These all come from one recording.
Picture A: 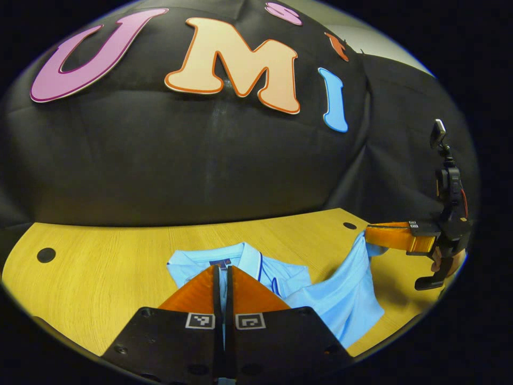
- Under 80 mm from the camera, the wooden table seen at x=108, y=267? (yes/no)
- no
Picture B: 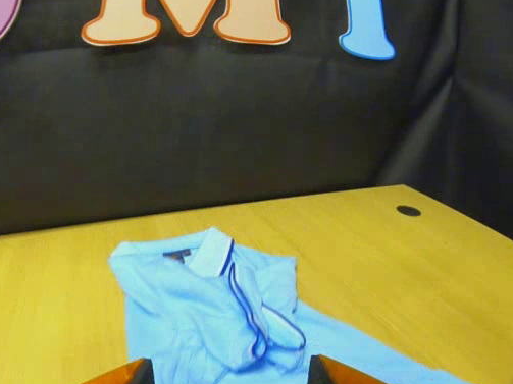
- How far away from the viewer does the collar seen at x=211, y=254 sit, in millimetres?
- 413 mm
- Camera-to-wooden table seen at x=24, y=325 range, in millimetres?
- 257 mm
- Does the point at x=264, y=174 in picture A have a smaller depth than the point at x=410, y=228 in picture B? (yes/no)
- yes
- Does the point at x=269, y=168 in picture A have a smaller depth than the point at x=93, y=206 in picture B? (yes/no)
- yes
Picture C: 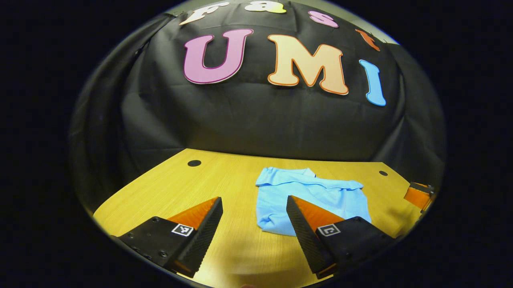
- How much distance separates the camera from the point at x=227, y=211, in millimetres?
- 243 mm
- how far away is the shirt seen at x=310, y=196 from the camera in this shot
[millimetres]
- 290 mm
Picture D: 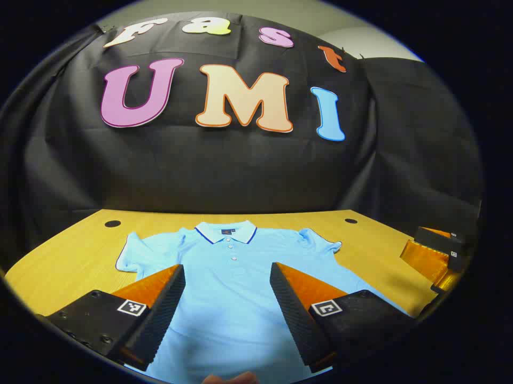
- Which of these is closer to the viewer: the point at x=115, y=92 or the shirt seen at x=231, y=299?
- the shirt seen at x=231, y=299
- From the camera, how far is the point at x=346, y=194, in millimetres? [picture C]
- 278 mm
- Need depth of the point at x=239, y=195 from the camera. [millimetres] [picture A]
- 414 mm
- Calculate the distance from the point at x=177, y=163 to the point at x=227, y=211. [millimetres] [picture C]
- 320 mm
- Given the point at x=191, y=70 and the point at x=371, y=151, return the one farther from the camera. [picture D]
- the point at x=371, y=151
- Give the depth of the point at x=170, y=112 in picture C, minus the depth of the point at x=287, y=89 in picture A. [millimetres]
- 130 mm
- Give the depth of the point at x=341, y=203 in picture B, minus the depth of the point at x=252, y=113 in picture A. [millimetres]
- 293 mm
